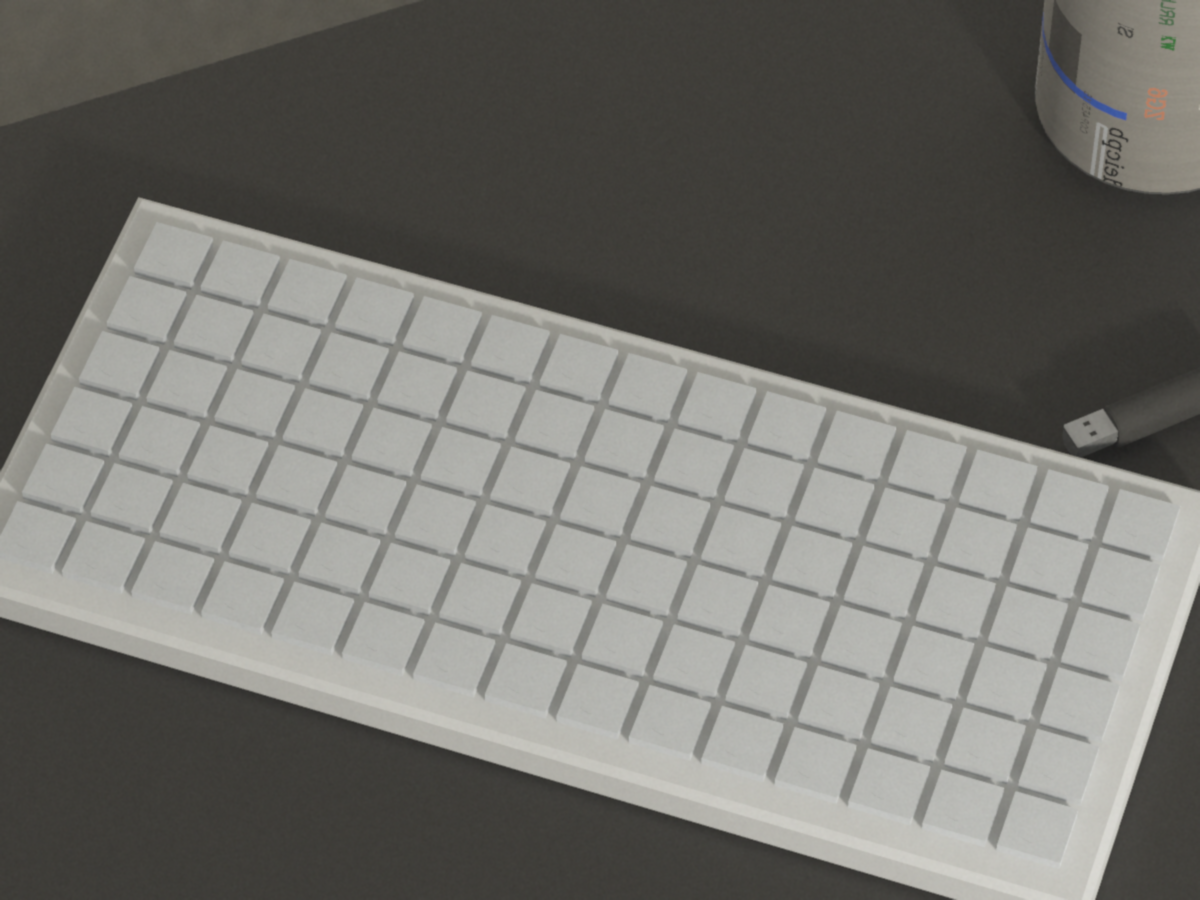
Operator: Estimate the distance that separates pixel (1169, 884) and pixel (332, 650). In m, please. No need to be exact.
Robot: 0.2
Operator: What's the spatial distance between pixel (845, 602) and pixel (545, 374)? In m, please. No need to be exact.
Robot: 0.1
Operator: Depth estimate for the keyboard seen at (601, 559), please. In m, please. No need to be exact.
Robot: 1.2
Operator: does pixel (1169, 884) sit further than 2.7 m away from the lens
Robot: No
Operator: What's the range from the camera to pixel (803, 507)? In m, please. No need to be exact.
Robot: 1.3
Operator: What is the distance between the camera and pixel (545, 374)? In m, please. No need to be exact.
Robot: 1.3
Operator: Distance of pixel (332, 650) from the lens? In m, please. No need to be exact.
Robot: 1.2
